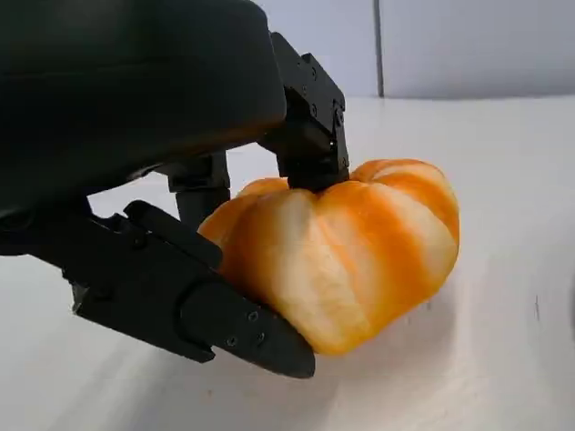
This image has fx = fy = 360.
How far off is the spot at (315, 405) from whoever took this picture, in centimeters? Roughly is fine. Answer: 15 cm
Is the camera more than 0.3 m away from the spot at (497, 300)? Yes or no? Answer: No
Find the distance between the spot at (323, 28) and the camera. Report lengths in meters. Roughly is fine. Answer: 0.43 m
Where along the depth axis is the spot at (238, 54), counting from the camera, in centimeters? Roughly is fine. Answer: 7 cm
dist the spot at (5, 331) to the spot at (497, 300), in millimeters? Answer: 281 mm
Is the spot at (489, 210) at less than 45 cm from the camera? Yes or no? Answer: Yes
